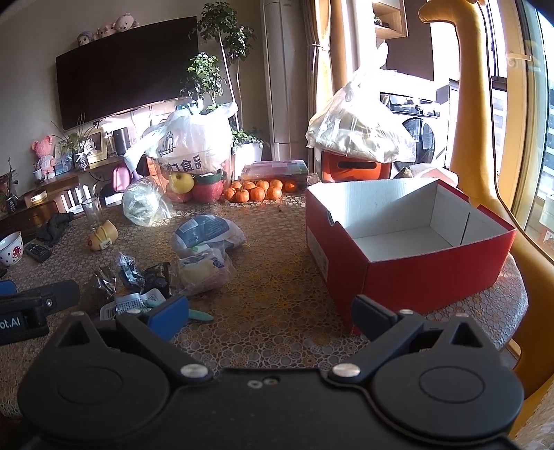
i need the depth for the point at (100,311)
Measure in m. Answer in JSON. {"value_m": 0.318}
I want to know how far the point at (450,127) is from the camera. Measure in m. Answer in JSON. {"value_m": 1.779}
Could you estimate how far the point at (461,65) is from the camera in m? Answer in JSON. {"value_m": 0.463}
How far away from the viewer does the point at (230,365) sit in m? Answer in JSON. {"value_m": 0.255}
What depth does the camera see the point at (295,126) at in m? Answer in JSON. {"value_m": 1.667}
